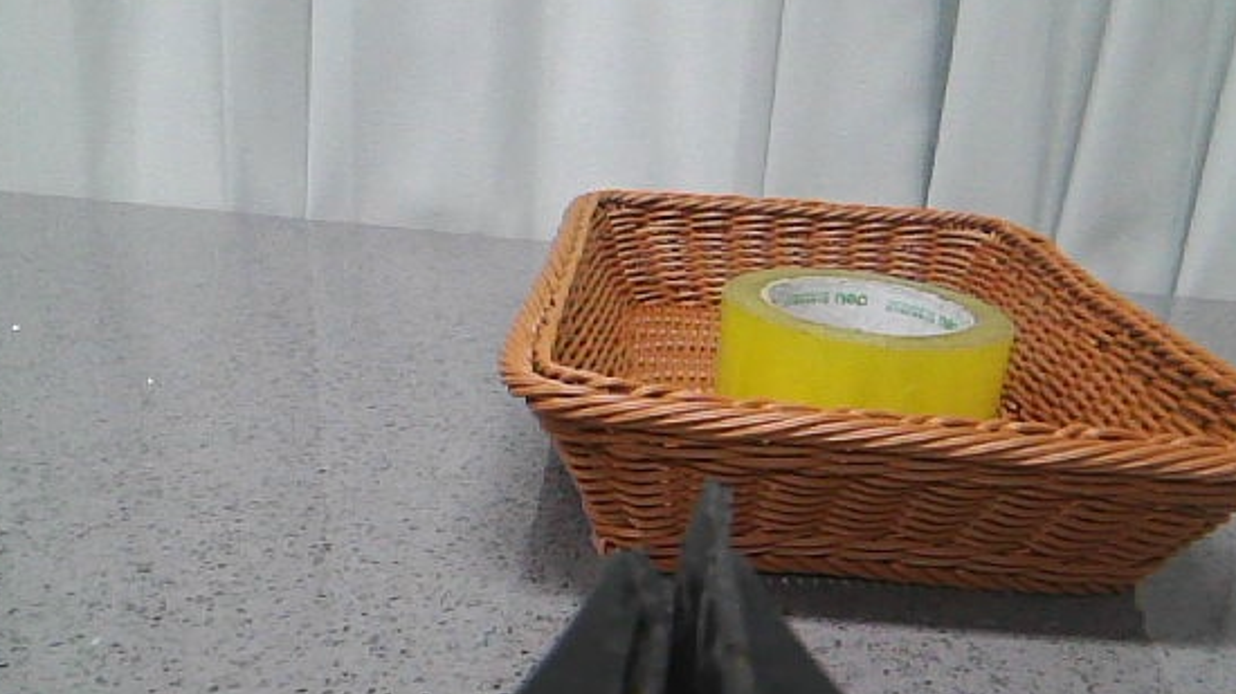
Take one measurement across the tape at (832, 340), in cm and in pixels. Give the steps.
True size ≈ 10.4 cm
Edges: (721, 331), (1011, 349)
Apparent size = √((1011 - 721)² + (349 - 331)²) = 291 px
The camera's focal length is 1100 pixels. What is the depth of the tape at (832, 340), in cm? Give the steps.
Distance = focal length × true size / apparent size = 1100 × 10.4 / 291 = 39.3 cm
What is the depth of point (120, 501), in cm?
36.1
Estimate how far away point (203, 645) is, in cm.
28.9
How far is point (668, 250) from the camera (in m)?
0.604
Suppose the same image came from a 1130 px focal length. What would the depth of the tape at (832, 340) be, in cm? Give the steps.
Distance = focal length × true size / apparent size = 1130 × 10.4 / 291 = 40.4 cm
